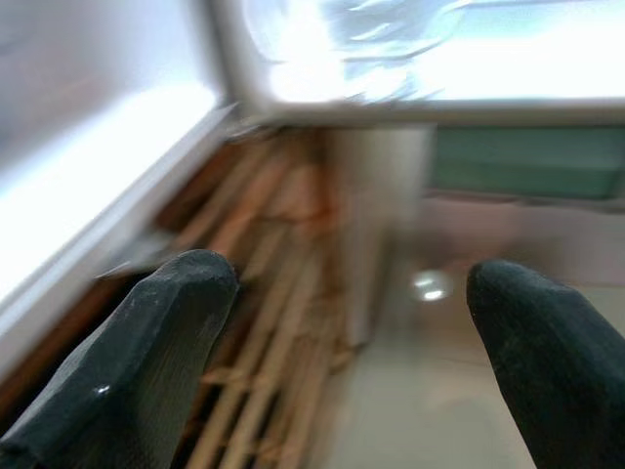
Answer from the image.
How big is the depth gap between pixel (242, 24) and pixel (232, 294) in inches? approx. 9.9 inches
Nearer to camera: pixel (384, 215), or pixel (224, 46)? pixel (224, 46)
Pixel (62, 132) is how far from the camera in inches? approx. 12.5 inches
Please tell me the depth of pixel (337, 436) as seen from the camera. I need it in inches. approx. 31.7 inches
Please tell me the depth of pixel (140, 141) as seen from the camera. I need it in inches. approx. 11.6 inches
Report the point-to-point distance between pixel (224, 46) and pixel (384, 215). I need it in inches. approx. 21.1 inches
